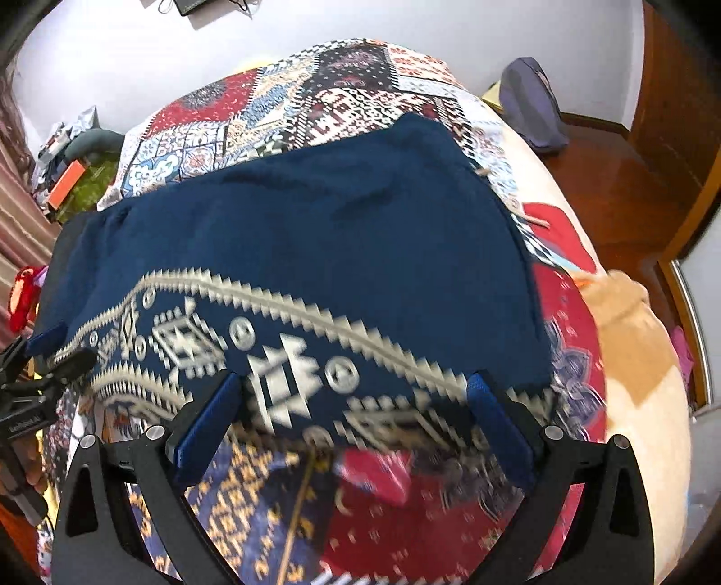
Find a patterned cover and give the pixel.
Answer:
<279, 103>
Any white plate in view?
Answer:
no
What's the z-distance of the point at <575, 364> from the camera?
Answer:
12.5 centimetres
